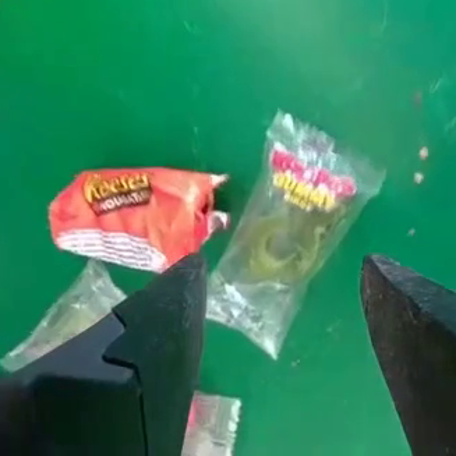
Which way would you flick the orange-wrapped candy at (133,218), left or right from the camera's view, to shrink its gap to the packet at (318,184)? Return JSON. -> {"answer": "right"}
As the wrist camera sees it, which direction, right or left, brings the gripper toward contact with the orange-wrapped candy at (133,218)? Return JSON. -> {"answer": "left"}
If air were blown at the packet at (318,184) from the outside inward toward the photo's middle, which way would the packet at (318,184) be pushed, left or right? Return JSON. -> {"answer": "left"}
